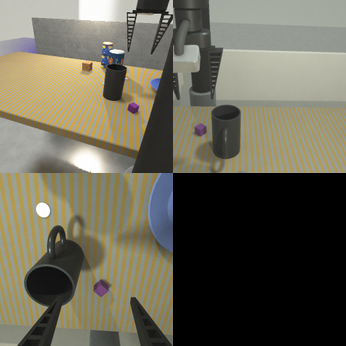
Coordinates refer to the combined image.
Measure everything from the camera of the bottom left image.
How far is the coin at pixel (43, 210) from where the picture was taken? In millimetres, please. ~259 millimetres
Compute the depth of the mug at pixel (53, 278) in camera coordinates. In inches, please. ~10.3 inches
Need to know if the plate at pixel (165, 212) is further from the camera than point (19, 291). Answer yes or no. No
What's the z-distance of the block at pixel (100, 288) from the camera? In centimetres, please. ~29.1 centimetres
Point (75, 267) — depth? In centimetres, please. ~21.1 centimetres
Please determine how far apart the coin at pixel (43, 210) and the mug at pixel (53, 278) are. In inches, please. ~4.8 inches
